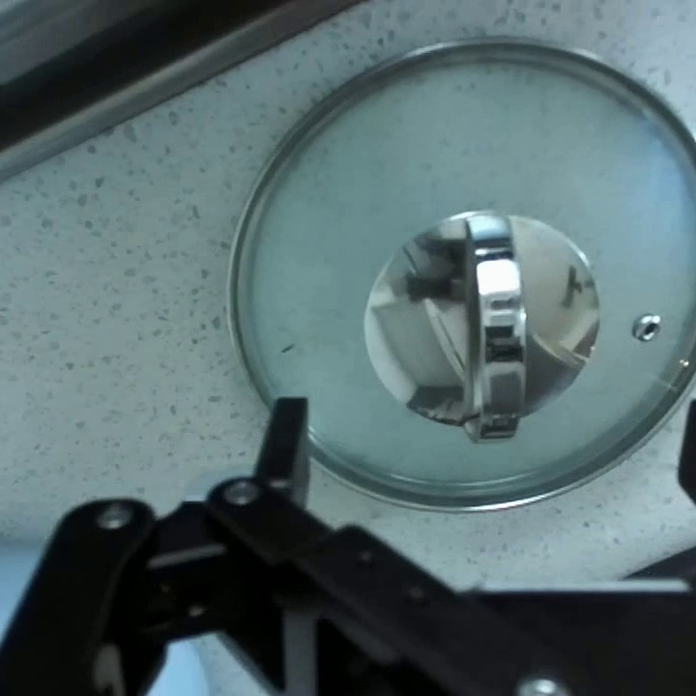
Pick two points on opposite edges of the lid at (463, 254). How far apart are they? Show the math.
Actual size ≈ 17.3 cm
Edge pixels: (316, 107), (646, 437)
Apparent size = sqrt((646 - 316)^2 + (437 - 107)^2) = 467 px
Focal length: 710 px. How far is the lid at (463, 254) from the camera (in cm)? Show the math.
Distance = focal length * actual size / apparent size = 710 * 17.3 / 467 = 26.3 cm
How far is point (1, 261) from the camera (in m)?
0.244
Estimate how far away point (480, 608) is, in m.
0.081
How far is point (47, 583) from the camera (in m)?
0.094
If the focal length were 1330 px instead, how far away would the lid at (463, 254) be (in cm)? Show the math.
Distance = focal length * actual size / apparent size = 1330 * 17.3 / 467 = 49.3 cm
